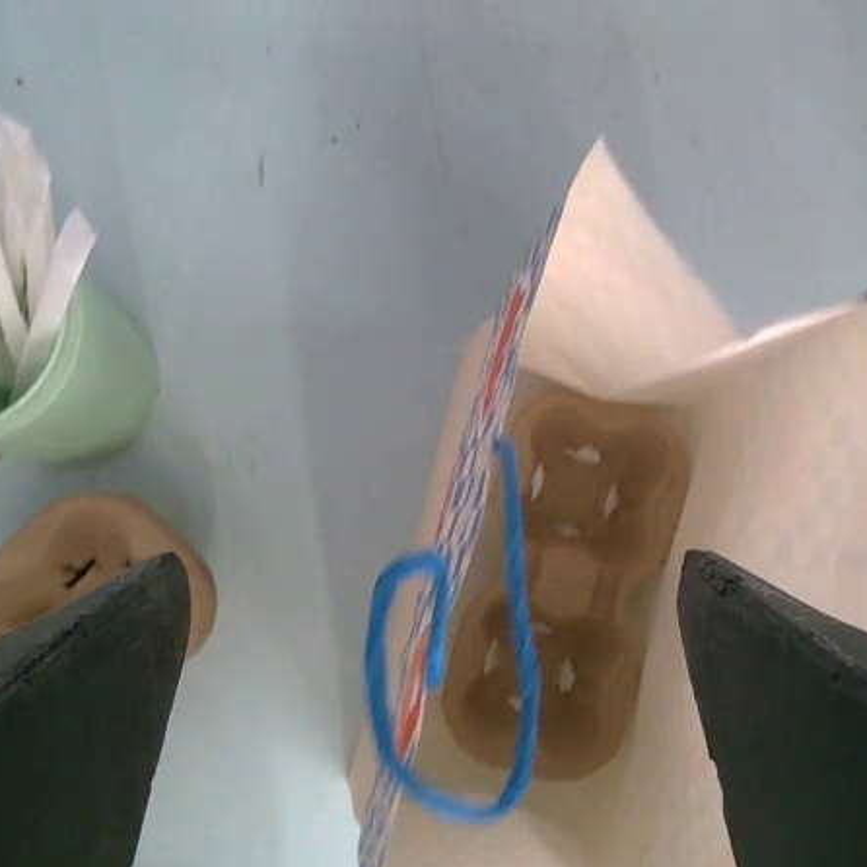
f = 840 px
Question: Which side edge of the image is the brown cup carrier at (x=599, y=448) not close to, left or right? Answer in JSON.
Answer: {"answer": "left"}

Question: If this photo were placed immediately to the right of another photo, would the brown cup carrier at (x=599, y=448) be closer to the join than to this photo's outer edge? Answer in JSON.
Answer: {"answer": "no"}

